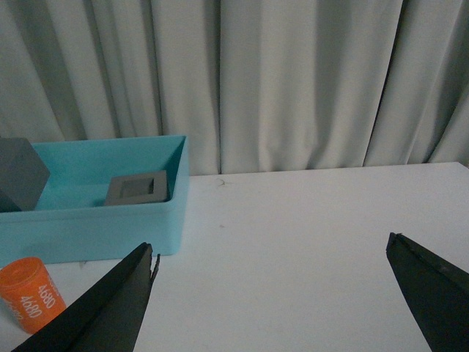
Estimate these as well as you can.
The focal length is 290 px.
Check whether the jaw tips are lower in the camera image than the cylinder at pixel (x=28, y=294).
No.
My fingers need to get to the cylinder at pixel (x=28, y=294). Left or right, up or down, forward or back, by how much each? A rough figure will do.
23 cm left, 19 cm down and 13 cm forward, relative to the hand.
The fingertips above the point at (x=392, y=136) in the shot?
No.
